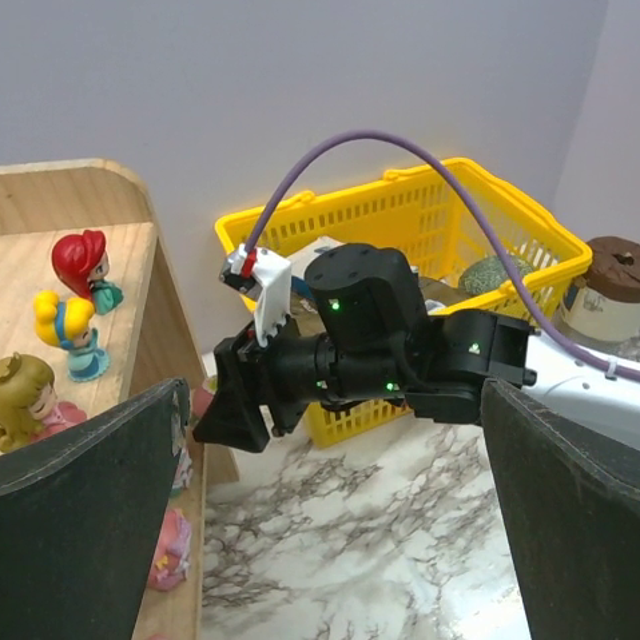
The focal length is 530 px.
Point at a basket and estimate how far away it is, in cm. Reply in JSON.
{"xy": [409, 211], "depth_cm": 90.5}
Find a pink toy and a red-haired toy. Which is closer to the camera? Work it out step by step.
Pink toy: pixel (169, 569), depth: about 41.0 cm
Red-haired toy: pixel (79, 255), depth: about 32.5 cm
Comparison: 32.5 < 41.0
Closer: red-haired toy
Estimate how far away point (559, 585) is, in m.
0.094
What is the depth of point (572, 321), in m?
0.779
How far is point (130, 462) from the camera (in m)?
0.113
